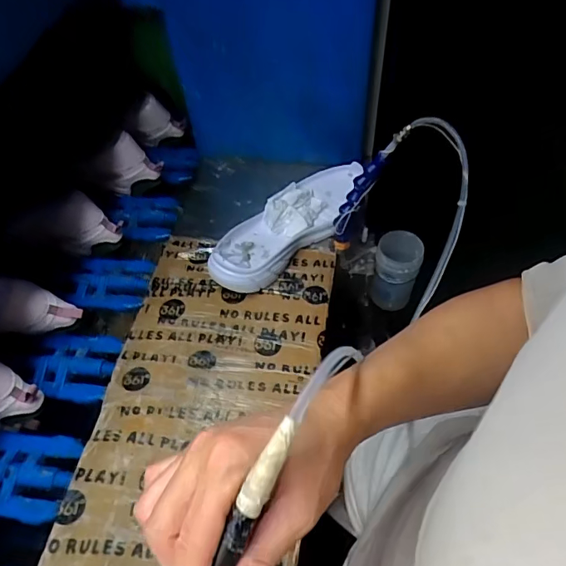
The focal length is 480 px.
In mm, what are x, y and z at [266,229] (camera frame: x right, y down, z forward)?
(-24, -76, 684)

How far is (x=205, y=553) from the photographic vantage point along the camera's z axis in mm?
229

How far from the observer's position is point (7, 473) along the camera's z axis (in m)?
0.54

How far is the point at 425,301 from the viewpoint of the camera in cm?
58.2

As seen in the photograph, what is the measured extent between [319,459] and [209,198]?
58.2cm

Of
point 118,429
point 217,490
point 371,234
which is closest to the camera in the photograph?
point 217,490

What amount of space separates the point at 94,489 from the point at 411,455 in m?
0.34

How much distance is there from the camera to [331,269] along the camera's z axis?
665 mm

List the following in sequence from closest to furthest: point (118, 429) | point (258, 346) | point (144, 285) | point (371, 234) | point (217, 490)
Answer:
1. point (217, 490)
2. point (118, 429)
3. point (258, 346)
4. point (144, 285)
5. point (371, 234)

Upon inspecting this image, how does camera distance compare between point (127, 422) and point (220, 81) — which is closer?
point (127, 422)

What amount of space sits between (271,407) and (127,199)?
474 mm

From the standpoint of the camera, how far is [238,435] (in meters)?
0.25

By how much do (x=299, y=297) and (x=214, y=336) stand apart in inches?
4.86

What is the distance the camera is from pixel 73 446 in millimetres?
562

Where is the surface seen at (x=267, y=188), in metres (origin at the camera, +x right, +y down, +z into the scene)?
(-0.027, -0.161, 0.817)

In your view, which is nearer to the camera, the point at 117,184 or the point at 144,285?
the point at 144,285

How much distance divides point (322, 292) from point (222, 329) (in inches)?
5.59

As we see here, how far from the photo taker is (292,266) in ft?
2.21

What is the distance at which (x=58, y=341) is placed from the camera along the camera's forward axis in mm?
659

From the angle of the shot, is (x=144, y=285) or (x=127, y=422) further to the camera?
(x=144, y=285)

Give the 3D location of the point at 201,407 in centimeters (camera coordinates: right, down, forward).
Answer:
(-9.3, 14.3, 54.9)

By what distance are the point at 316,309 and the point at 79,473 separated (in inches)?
12.96

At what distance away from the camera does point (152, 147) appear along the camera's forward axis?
917 mm
